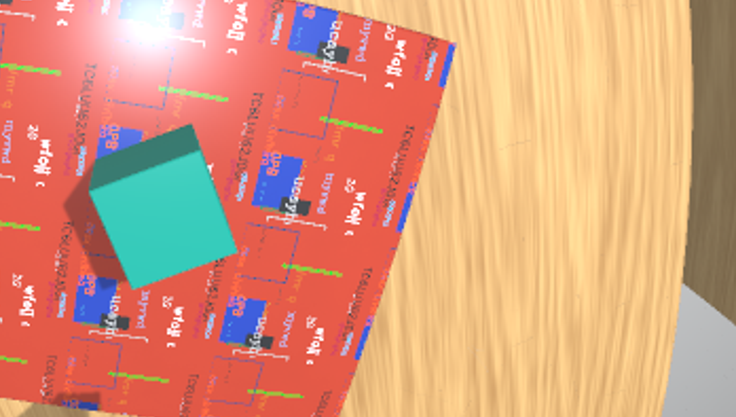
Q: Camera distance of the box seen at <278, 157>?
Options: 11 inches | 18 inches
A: 11 inches
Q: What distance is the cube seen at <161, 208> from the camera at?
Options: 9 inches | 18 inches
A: 9 inches
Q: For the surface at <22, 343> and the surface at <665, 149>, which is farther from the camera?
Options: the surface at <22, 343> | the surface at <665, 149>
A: the surface at <665, 149>
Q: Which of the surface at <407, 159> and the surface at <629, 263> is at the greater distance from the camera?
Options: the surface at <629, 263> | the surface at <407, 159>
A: the surface at <629, 263>
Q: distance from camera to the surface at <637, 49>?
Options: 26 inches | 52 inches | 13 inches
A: 13 inches
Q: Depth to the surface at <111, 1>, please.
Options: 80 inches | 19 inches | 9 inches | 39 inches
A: 9 inches
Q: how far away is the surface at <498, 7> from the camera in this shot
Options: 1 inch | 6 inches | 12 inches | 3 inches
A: 12 inches
